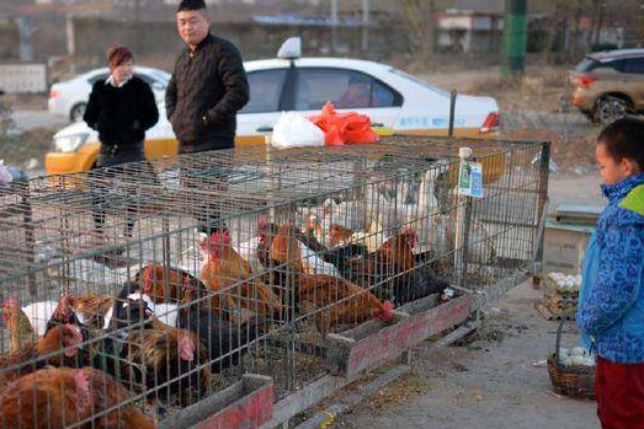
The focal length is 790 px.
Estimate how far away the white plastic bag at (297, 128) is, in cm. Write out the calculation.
Opposite edges: (270, 135), (324, 135)
True size ≈ 37.5 cm
Size in the image = 324 − 270 = 54 px
Depth = focal length × true size / size in the image = 790 × 37.5 / 54 = 548.6 cm
